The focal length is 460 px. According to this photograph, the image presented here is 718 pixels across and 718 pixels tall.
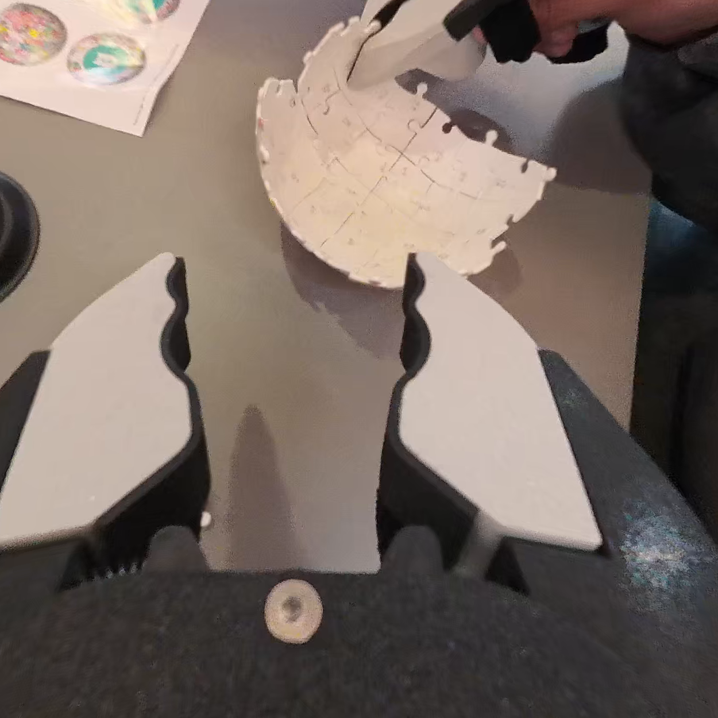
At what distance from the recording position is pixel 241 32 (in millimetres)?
264

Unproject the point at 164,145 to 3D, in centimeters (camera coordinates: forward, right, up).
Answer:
(23.9, -11.2, 12.4)

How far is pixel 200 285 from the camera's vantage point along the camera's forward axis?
229mm

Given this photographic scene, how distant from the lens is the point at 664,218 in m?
0.400

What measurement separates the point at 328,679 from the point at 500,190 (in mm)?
224

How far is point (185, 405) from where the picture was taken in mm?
77

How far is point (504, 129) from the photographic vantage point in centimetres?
29.1

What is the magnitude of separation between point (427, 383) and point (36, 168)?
0.255m

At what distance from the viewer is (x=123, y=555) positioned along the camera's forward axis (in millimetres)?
67

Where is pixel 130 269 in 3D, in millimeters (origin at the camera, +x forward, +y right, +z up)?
(223, -119, 48)

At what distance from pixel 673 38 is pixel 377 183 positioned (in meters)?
0.163

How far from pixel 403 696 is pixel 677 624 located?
0.109 feet

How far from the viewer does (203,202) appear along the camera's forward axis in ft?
0.781

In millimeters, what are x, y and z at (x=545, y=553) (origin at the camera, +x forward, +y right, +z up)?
(66, 23, -23)

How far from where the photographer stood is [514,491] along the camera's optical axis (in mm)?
72

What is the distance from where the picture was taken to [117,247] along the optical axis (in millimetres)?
223

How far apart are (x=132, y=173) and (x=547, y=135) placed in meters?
0.258
